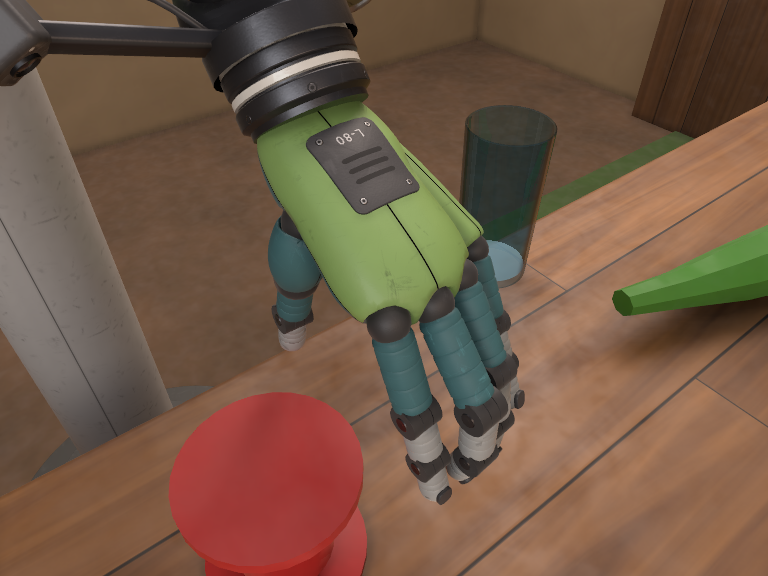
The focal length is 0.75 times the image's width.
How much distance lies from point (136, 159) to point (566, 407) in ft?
6.78

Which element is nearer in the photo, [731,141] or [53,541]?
[53,541]

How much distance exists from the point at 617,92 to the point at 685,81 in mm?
407

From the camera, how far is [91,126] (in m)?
2.14

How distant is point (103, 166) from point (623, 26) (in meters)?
2.12

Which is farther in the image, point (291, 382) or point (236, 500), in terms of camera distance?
point (291, 382)

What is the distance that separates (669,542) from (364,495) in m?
0.20

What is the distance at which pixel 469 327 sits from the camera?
242mm

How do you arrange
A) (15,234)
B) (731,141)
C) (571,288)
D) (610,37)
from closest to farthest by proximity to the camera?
(571,288), (15,234), (731,141), (610,37)

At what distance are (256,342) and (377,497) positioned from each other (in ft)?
3.62

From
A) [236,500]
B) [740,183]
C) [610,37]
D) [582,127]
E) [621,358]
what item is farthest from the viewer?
[610,37]

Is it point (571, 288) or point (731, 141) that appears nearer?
point (571, 288)

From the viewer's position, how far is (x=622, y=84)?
98.63 inches

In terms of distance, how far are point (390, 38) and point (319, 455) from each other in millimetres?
2741

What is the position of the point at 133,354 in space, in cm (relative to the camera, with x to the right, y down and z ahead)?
(-34.3, 9.1, 79.4)

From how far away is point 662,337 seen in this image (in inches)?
19.70

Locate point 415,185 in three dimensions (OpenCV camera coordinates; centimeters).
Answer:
(1.3, -4.2, 23.7)

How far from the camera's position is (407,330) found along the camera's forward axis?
0.22 meters

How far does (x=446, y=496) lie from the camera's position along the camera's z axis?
0.26 meters

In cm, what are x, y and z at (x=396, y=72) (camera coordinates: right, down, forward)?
(5.9, -101.7, 273.8)

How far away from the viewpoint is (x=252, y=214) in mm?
1866

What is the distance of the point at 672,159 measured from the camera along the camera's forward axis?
2.389ft

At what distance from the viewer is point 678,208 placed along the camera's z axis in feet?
2.12
